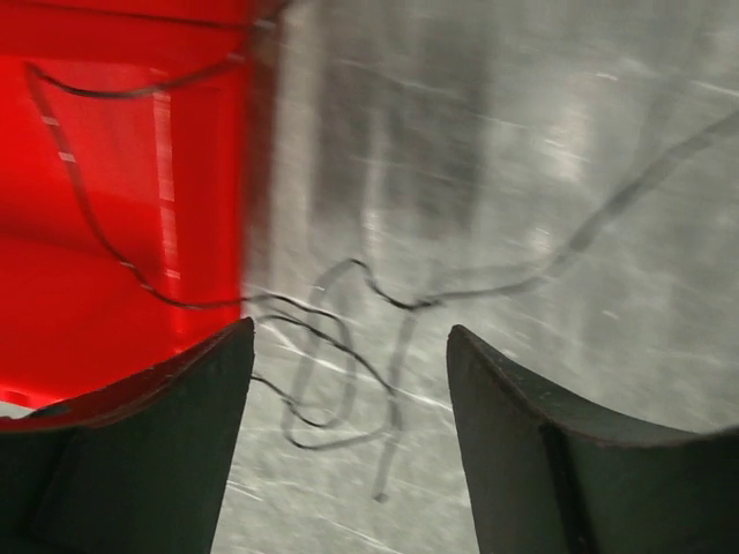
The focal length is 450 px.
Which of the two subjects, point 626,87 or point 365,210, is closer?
point 626,87

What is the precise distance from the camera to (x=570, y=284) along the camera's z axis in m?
0.180

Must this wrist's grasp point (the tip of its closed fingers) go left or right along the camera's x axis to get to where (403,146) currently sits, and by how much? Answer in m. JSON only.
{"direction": "right", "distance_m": 0.019}

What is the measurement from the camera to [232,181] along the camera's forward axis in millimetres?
148

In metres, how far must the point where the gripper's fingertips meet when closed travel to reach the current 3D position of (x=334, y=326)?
0.062

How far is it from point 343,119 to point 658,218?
4.71 inches

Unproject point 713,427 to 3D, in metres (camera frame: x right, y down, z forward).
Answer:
(0.157, 0.067, 0.204)

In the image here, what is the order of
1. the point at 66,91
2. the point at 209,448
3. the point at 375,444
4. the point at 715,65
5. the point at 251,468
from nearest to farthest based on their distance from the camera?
the point at 209,448 < the point at 715,65 < the point at 66,91 < the point at 375,444 < the point at 251,468

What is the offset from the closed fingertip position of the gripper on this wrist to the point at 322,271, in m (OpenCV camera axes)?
(-0.014, -0.021, 0.048)

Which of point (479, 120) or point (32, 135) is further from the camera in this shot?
point (32, 135)

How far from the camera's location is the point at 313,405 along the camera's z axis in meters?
0.239

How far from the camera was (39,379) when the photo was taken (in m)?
0.149

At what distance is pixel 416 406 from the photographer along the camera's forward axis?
227mm

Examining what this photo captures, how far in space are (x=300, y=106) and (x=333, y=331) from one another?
0.329ft

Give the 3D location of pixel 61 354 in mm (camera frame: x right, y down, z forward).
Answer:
(-108, 26, 157)

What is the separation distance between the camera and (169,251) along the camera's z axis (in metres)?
0.150

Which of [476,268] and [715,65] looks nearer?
[715,65]

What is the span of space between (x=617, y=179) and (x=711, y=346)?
0.284 ft

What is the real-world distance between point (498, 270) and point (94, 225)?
179mm

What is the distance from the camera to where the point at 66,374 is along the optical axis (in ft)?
0.496

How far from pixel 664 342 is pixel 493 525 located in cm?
13.6

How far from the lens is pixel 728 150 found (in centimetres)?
14.8

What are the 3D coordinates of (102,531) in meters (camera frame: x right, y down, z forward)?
(-0.041, 0.039, 0.070)

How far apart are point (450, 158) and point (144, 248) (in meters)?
0.140

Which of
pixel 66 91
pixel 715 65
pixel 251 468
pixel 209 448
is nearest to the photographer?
pixel 209 448

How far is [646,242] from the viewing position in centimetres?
16.7

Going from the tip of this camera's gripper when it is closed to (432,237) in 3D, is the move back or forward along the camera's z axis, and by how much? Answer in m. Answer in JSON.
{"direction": "forward", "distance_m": 0.031}
